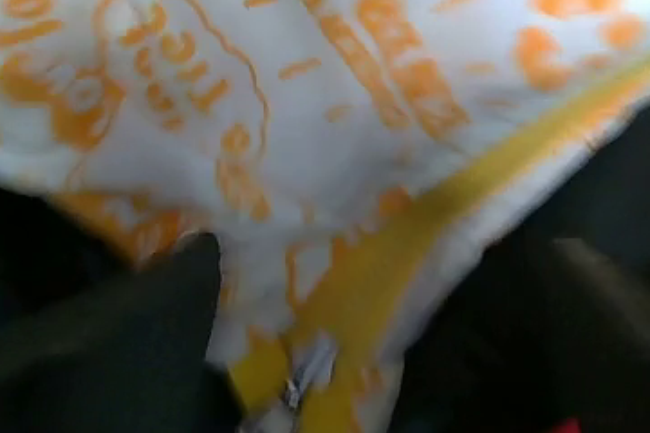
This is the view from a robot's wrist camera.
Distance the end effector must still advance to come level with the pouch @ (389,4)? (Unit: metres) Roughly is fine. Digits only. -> 0.04
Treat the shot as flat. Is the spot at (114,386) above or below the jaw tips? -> Below.
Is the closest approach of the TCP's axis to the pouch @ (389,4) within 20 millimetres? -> No.
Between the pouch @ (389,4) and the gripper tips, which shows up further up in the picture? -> The pouch @ (389,4).
